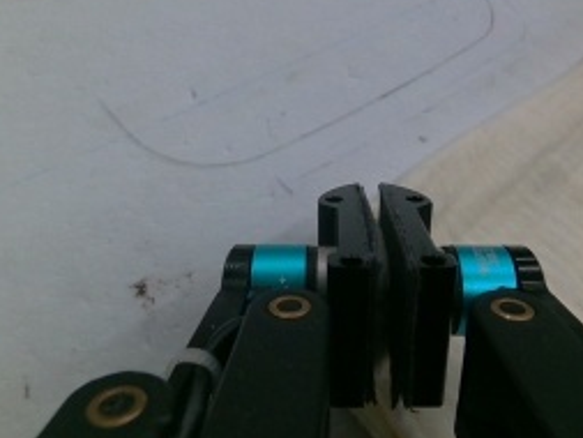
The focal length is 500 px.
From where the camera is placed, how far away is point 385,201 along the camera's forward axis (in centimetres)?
9.5

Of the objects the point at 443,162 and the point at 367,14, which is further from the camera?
the point at 367,14

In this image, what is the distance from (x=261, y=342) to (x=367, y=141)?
0.293 ft

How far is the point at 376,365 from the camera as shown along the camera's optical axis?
3.31 inches

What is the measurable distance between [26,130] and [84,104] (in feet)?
0.051

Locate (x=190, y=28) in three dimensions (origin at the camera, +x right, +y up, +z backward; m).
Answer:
(-0.031, 0.059, -0.156)

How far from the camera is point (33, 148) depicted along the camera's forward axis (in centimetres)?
12.6

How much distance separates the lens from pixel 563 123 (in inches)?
6.11

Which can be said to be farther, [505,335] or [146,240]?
[146,240]

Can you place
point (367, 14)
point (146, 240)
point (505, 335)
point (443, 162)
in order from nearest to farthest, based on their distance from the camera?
point (505, 335)
point (146, 240)
point (443, 162)
point (367, 14)

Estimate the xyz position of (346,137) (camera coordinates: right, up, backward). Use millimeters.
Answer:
(16, 23, -140)

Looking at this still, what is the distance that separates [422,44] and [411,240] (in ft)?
0.362

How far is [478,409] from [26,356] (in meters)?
0.084

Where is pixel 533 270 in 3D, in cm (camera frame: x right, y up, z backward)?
(3.8, -0.8, -7.7)

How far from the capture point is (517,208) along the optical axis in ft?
0.442

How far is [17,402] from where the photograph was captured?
0.316 feet

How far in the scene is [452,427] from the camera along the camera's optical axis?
0.277ft

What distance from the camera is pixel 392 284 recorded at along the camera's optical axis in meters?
0.082

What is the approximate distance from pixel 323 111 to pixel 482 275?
0.081 metres

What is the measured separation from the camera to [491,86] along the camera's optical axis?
0.525 feet

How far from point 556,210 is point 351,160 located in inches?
2.34

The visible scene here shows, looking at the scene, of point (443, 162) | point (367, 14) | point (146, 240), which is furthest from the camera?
point (367, 14)
